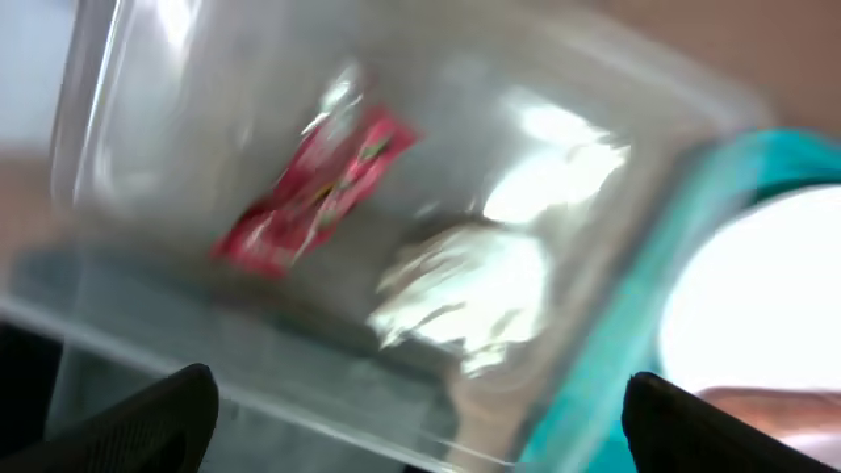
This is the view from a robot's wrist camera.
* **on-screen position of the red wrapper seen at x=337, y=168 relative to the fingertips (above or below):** Above.
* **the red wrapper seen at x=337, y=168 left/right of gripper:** Left.
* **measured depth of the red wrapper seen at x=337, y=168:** 22cm.
